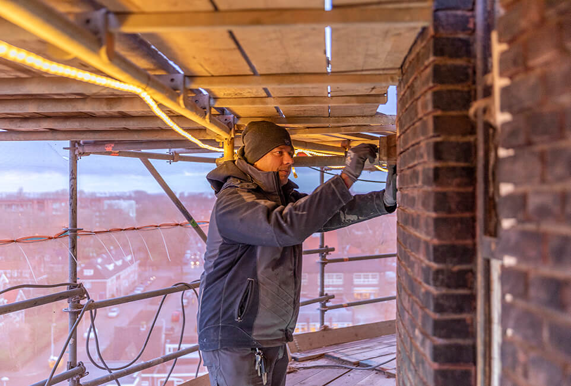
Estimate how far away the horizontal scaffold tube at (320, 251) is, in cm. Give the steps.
Opposite edges: (302, 251), (335, 248)
Actual size ~ 37.8 cm
Size in the image = sqrt((335 - 302)**2 + (251 - 248)**2) = 33 px
Focal length ~ 400 px
Distance = focal length * actual size / size in the image = 400 * 37.8 / 33 = 458.2 cm
